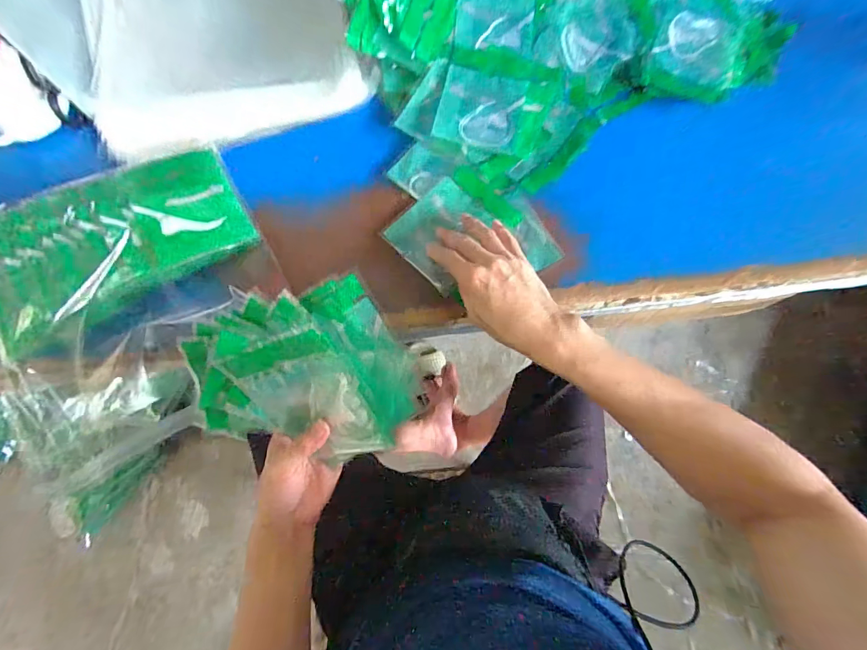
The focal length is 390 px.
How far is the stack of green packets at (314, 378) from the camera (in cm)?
36.3
